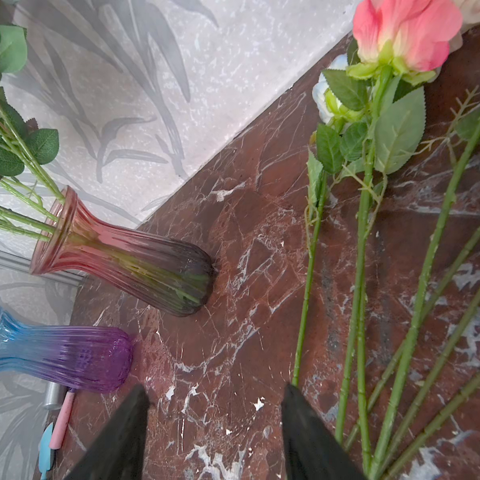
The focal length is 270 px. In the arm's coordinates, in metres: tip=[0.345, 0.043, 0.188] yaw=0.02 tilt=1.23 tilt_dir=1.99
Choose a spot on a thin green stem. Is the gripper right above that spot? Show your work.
Thin green stem: at (410, 342)
Going straight down, the gripper lands at: (382, 415)
Error right in the picture ≈ 0.032 m
Error up in the picture ≈ 0.037 m
Picture right, in the arm's axes = (cos(yaw), sin(yaw)) = (cos(0.02), sin(0.02)) = (1.000, 0.020)
Picture up, in the arm's axes = (-sin(yaw), cos(yaw)) = (-0.020, 1.000)
Move = error right × picture right + error up × picture up = 0.032 × (1.000, 0.020) + 0.037 × (-0.020, 1.000) = (0.031, 0.038) m
Target = tip + move = (0.345, 0.043) + (0.031, 0.038) = (0.376, 0.081) m
Distance to move = √(0.031² + 0.038²) = 0.049 m
Lined up (within 0.02 m)? 0.049 ≥ 0.02, so no
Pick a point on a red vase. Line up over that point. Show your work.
Red vase: at (160, 269)
Going straight down, the gripper lands at: (382, 415)
Error right in the picture ≈ -0.200 m
Error up in the picture ≈ 0.157 m
Picture right, in the arm's axes = (cos(yaw), sin(yaw)) = (cos(0.02), sin(0.02)) = (1.000, 0.020)
Picture up, in the arm's axes = (-sin(yaw), cos(yaw)) = (-0.020, 1.000)
Move = error right × picture right + error up × picture up = -0.200 × (1.000, 0.020) + 0.157 × (-0.020, 1.000) = (-0.203, 0.153) m
Target = tip + move = (0.345, 0.043) + (-0.203, 0.153) = (0.142, 0.196) m
Distance to move = √((-0.203)² + 0.153²) = 0.254 m
Lined up to begin with (within 0.02 m)? 0.254 ≥ 0.02, so no
